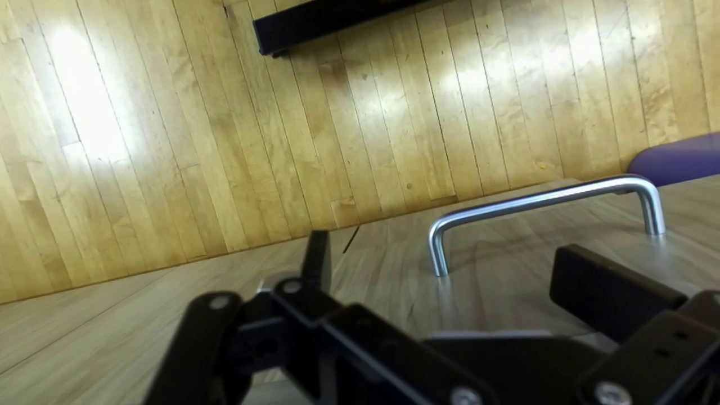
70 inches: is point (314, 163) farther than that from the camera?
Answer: Nope
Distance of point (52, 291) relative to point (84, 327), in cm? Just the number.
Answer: 61.7
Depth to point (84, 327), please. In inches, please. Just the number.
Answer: 26.2
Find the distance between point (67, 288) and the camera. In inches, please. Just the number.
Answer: 44.2
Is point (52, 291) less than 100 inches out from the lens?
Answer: Yep
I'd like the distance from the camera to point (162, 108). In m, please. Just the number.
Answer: 0.992
